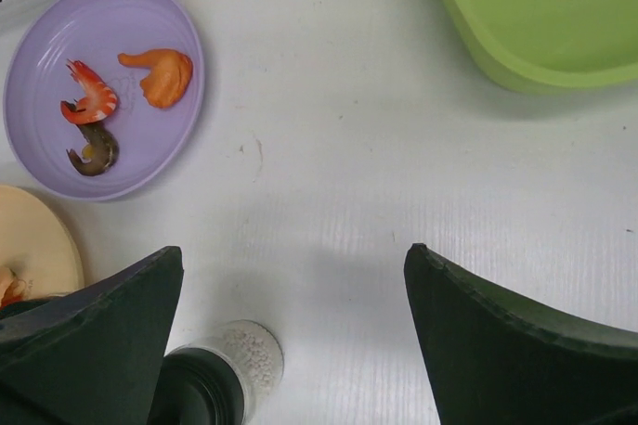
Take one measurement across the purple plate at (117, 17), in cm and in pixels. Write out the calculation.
Physical size ~ 19.7 cm
Opposite edges: (25, 168), (183, 10)
Size in pixels = sqrt((183 - 25)**2 + (168 - 10)**2) = 223 px
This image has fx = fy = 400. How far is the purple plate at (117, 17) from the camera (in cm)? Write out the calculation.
Depth = focal length * physical size / size in pixels = 400 * 19.7 / 223 = 35.3 cm
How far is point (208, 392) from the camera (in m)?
0.207
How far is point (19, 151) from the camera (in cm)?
35.5
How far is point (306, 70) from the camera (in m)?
0.329
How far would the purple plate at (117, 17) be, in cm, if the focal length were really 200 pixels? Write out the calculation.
Depth = focal length * physical size / size in pixels = 200 * 19.7 / 223 = 17.7 cm
